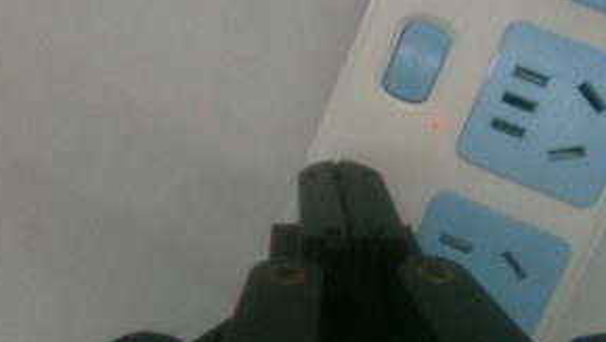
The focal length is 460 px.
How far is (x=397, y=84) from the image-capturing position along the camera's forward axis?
0.355ft

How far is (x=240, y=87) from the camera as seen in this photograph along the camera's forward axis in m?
0.141

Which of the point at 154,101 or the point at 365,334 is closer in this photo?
the point at 365,334

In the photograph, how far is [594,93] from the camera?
104 mm

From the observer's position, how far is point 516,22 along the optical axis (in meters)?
0.104

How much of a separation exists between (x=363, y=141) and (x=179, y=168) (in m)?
0.064

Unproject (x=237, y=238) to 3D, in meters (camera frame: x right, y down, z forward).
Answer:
(-0.021, 0.021, 0.144)

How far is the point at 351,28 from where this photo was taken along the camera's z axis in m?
0.137

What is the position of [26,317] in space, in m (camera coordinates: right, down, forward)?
(-0.094, 0.050, 0.151)

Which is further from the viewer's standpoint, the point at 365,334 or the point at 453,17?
the point at 453,17

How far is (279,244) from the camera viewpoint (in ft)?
0.284

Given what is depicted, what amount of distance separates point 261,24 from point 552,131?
0.281 ft

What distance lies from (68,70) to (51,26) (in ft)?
0.050

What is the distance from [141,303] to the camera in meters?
0.147

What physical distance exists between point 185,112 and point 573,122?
0.106 m

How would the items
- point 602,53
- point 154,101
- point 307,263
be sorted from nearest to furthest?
1. point 307,263
2. point 602,53
3. point 154,101

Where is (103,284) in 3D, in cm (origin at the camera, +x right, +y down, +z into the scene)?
(-6.6, 3.7, 14.8)

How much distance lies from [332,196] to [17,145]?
0.386ft

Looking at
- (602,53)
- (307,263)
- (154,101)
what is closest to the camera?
(307,263)

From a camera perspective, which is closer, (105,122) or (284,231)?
(284,231)

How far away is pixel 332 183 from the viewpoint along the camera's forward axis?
0.095 meters

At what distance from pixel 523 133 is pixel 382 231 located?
0.050 metres

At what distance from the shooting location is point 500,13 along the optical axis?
0.105 meters
